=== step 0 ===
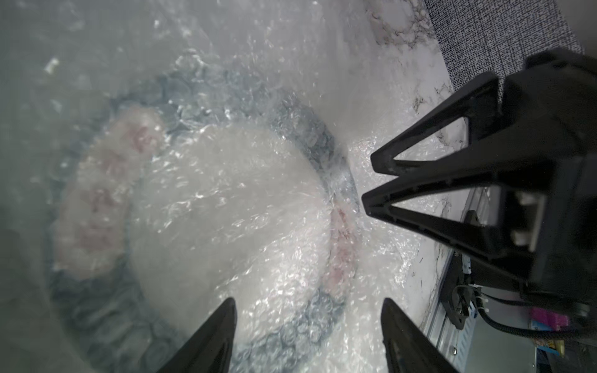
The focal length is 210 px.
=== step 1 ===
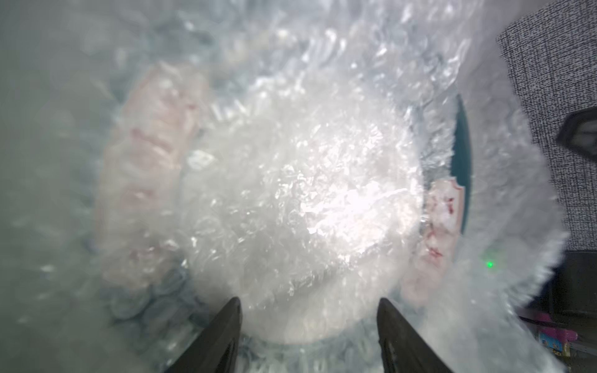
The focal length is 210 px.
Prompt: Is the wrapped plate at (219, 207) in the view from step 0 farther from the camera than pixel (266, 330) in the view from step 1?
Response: Yep

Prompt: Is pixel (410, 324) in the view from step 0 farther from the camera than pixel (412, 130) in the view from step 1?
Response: Nope

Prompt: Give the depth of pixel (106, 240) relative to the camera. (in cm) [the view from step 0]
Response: About 10.1cm

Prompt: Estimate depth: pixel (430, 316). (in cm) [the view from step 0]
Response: About 27.5cm

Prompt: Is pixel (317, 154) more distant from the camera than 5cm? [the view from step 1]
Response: Yep

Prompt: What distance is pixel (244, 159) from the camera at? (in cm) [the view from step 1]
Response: About 8.9cm

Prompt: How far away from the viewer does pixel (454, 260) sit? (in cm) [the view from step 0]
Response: About 32.2cm

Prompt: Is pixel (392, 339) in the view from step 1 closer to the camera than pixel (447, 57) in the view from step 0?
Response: Yep

